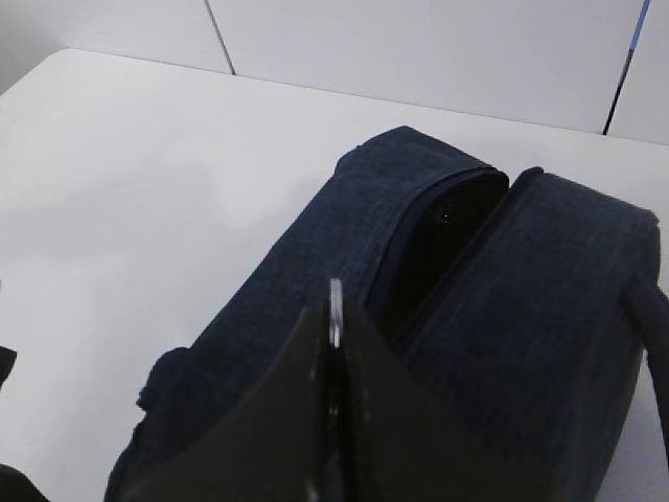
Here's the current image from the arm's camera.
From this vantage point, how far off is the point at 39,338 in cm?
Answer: 42.5 cm
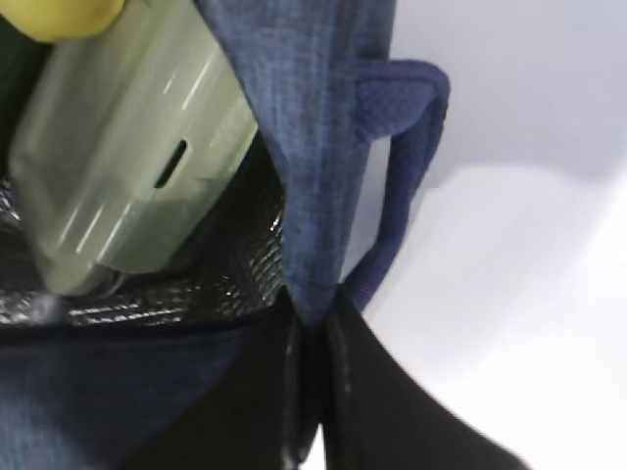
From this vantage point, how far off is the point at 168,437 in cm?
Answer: 6.2 cm
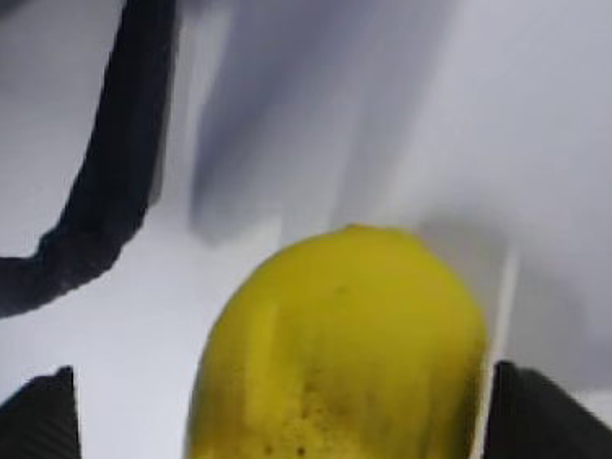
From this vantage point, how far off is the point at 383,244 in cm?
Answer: 11.9 cm
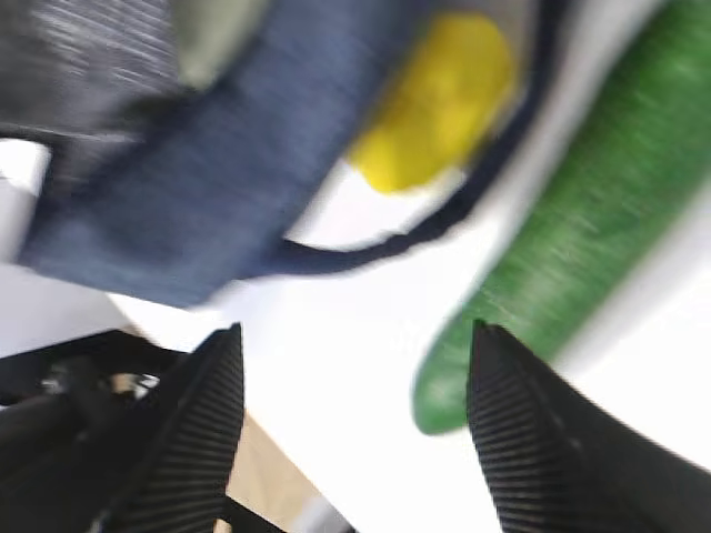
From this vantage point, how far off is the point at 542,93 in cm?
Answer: 19.2 cm
